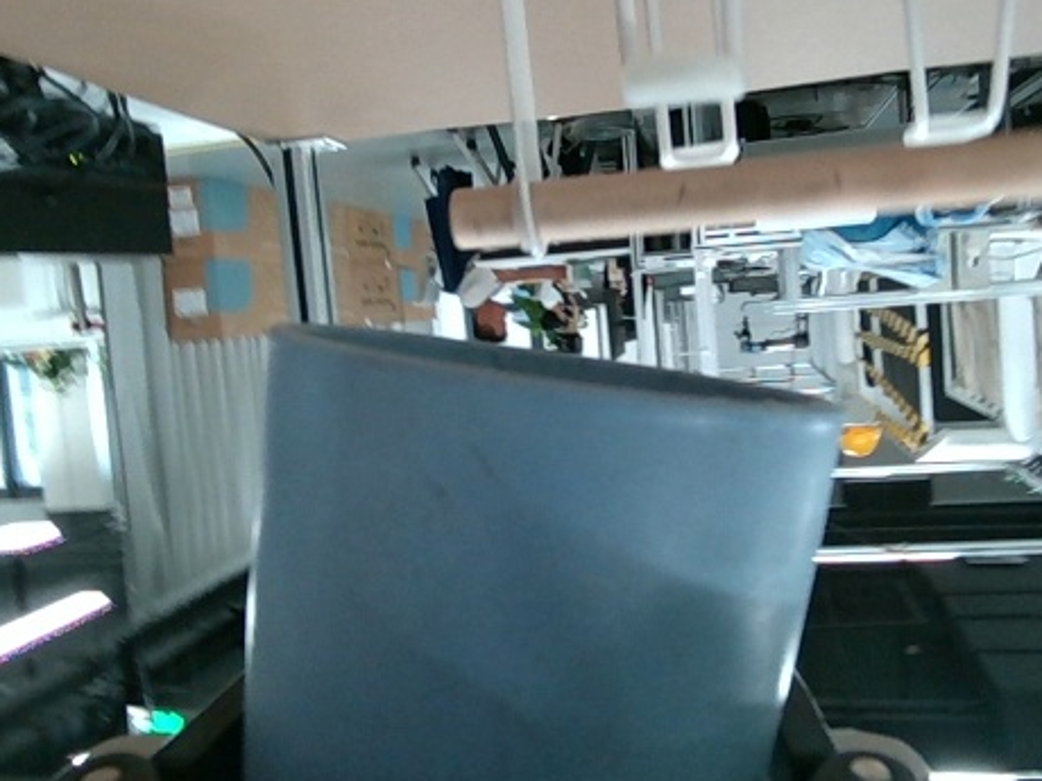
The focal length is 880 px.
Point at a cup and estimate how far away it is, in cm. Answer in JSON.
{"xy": [526, 605], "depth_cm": 9.7}
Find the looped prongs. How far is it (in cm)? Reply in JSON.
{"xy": [676, 82], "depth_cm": 22.1}
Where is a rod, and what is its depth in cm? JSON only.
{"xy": [909, 179], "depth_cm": 17.9}
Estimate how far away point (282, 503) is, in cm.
10.6
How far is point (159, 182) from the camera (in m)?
0.858
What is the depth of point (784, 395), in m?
0.105
